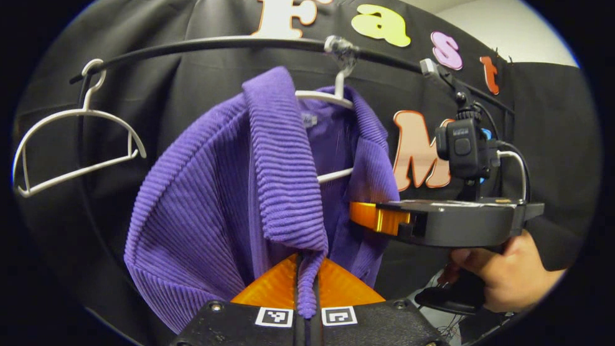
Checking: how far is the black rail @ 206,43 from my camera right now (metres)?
0.150m

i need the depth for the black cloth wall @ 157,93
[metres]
0.390m

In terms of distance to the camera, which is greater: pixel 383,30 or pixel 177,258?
pixel 383,30

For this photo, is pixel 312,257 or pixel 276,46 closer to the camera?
pixel 312,257

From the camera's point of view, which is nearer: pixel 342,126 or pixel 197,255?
pixel 197,255

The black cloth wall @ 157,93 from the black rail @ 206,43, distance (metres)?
0.401m

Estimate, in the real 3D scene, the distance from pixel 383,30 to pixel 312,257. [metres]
0.759m

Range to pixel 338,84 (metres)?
0.200m

